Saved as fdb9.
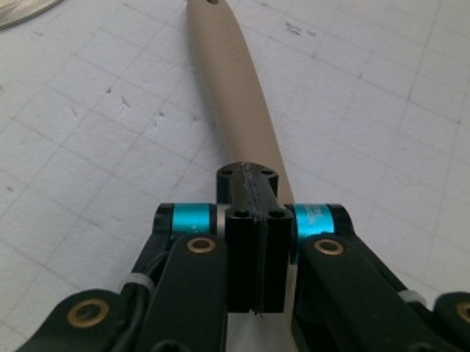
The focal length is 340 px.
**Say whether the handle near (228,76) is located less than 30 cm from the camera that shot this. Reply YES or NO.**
YES

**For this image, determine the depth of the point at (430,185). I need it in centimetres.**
about 14.4 cm

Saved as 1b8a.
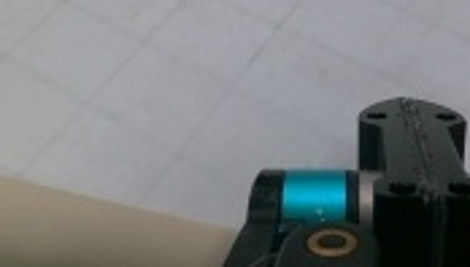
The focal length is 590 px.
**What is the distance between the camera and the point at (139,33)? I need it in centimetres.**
about 14.2 cm

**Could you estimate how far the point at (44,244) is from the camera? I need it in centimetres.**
about 9.3 cm

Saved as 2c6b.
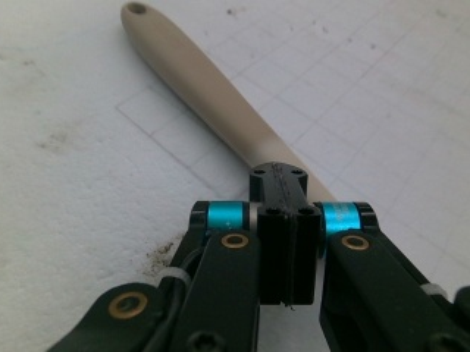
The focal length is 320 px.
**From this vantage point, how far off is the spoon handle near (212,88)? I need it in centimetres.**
about 13.5 cm

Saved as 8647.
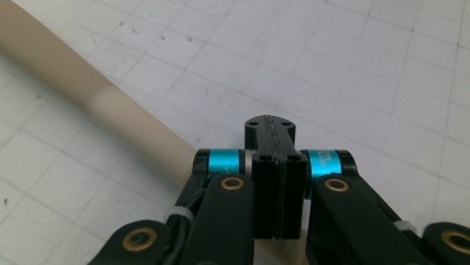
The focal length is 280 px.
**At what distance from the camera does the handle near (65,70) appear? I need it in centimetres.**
about 11.9 cm

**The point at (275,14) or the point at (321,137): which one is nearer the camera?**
the point at (321,137)

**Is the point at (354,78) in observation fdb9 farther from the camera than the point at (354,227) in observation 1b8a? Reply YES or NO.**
YES

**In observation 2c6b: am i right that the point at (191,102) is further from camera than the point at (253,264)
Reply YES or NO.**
YES

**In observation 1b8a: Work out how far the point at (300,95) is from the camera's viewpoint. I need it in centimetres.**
about 12.8 cm

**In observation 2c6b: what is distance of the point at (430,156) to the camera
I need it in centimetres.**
about 14.3 cm

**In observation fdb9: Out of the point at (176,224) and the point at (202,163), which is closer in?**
the point at (176,224)

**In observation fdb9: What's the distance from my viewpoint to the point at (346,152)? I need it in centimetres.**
about 14.5 cm

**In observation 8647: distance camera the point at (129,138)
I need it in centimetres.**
about 10.3 cm

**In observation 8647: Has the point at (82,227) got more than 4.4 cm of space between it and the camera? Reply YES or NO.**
YES

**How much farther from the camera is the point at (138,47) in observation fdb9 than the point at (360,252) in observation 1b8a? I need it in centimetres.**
8.8 cm

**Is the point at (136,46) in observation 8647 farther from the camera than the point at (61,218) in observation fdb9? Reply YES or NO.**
YES

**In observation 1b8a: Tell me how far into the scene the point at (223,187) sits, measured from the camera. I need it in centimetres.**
about 11.9 cm

